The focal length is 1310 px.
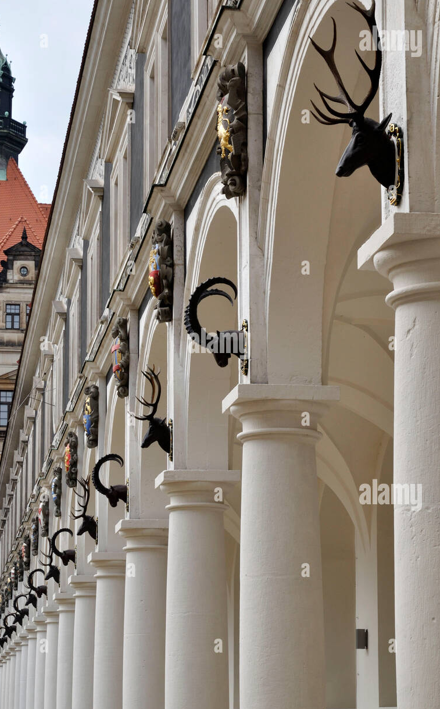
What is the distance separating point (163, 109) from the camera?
1446cm

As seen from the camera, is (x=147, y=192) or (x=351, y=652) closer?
(x=147, y=192)

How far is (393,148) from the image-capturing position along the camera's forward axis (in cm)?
565

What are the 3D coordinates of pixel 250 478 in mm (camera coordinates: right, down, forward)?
(198, 797, 8444)

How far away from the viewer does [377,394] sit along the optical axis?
1612 cm

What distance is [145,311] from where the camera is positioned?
14960mm

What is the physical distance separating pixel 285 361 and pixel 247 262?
72 cm

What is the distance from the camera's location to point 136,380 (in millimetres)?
15208

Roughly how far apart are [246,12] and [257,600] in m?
3.92

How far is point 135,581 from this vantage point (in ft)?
46.4

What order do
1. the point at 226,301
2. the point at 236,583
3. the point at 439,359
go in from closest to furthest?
the point at 439,359, the point at 226,301, the point at 236,583

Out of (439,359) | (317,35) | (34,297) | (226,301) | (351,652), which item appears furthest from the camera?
(34,297)

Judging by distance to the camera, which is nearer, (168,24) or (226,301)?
(226,301)

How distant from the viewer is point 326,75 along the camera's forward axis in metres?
7.84

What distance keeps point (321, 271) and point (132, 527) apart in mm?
6417

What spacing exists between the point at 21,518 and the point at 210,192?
103 ft

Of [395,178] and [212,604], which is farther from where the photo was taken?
[212,604]

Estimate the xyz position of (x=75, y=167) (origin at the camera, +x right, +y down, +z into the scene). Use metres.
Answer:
(-2.76, -3.57, 25.08)

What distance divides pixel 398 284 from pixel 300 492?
123 inches

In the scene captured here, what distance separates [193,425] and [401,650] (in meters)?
6.49

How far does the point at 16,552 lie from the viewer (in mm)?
41390

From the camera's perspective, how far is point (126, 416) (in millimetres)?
16507

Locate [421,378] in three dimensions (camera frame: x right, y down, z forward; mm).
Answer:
(821, 97, 5339)
